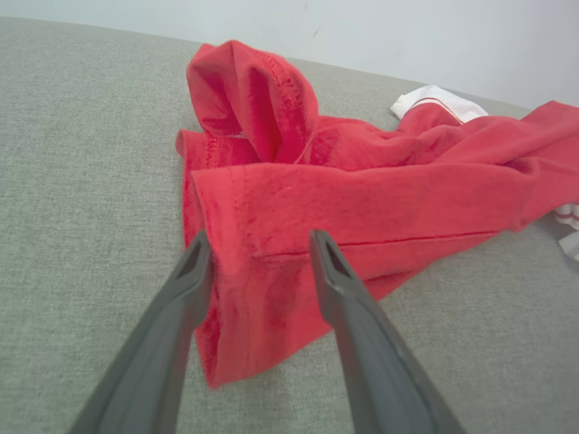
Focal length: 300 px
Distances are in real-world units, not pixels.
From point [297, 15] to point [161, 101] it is 440 millimetres.
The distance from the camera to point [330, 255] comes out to 97 millimetres.
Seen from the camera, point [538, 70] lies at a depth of 741 millimetres.
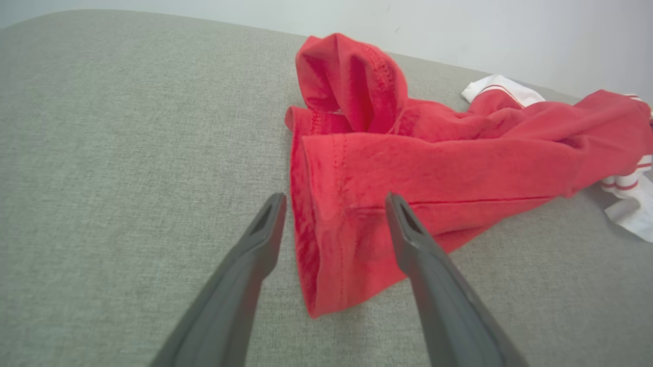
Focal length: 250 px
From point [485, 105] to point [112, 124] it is 305 millimetres.
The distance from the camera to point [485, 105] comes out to 230 millimetres.
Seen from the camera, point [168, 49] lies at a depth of 237 millimetres.
